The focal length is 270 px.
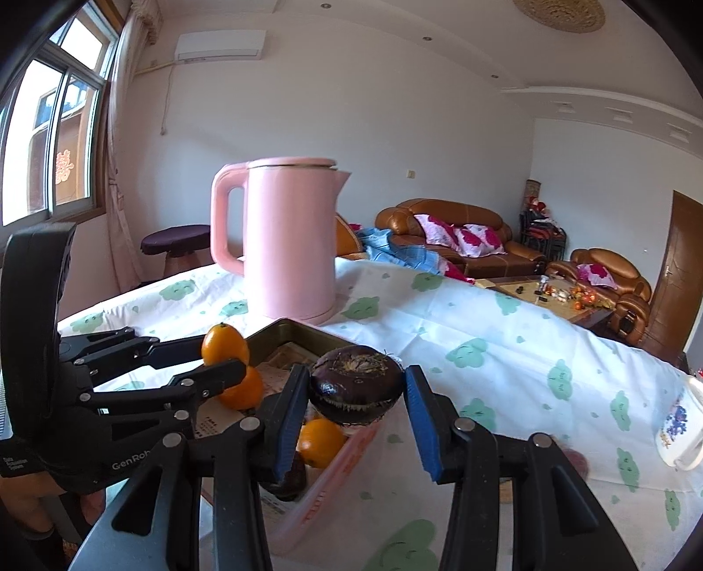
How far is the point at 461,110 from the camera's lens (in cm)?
256.7

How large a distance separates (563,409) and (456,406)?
151mm

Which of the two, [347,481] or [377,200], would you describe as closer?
[347,481]

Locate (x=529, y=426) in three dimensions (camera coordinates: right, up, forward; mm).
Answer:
(185, -132, 220)

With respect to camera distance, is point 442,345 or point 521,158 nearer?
point 442,345

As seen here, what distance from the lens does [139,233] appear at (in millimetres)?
1755

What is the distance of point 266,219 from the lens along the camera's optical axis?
0.314 m

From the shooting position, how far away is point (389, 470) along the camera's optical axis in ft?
0.606

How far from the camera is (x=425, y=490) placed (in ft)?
0.546

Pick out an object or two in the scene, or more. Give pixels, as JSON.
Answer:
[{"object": "white patterned mug", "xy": [679, 428]}, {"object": "dark brown water-chestnut-like fruit", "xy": [357, 382]}]

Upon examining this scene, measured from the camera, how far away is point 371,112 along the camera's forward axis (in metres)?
2.223

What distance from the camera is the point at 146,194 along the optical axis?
165.7cm

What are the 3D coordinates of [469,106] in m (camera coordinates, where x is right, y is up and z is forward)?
(1.486, 2.542, 2.577)

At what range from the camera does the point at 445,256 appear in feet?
6.809

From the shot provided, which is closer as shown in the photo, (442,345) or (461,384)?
(461,384)

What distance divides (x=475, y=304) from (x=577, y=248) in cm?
414.0

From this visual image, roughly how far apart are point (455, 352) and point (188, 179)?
240.4 cm

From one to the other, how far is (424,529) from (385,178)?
9.391 feet
